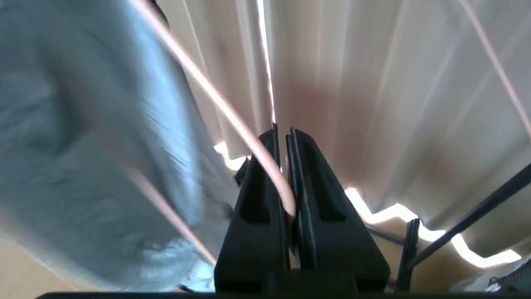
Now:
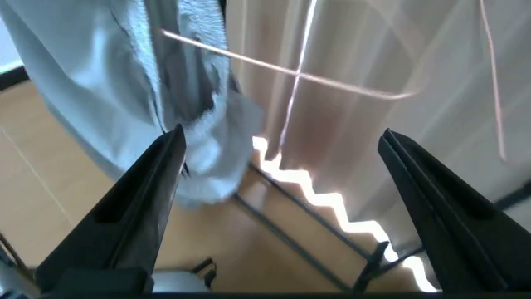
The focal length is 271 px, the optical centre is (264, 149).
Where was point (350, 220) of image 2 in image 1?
[373, 211]
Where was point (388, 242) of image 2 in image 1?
[419, 221]
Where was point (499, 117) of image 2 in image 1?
[498, 70]
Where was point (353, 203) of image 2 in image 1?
[372, 194]
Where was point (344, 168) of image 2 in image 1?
[350, 161]
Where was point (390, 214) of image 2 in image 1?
[412, 191]
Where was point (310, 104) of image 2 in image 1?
[295, 110]
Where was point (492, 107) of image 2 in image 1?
[487, 62]
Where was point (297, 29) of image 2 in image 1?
[256, 43]
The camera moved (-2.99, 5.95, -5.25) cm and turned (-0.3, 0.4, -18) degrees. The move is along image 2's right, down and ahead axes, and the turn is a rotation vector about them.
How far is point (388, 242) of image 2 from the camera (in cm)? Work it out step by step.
Same point in image 1: (419, 221)
Lens distortion: small
Corrected for the turn = (419, 221) rotated by (0.3, -0.4, 18) degrees = (387, 263)
Shift in y = 263 - 242 = 21 px
Pixels from centre = 263 - 149 = 114 px
Depth = (focal length × move down - pixels from centre × move ahead) / shift = (271 × 5.95 - 114 × (-5.25)) / 21 = (1612.45 - (-598.5)) / 21 = 2210.95 / 21 = 105.3 cm
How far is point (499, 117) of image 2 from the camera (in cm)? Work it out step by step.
Same point in image 1: (498, 70)
Lens distortion: small
Corrected for the turn = (498, 70) rotated by (0.3, -0.4, 18) degrees = (508, 145)
Shift in y = 145 - 117 = 28 px
Pixels from centre = 145 - 149 = -4 px
Depth = (focal length × move down - pixels from centre × move ahead) / shift = (271 × 5.95 - (-4) × (-5.25)) / 28 = (1612.45 - 21) / 28 = 1591.45 / 28 = 56.8 cm
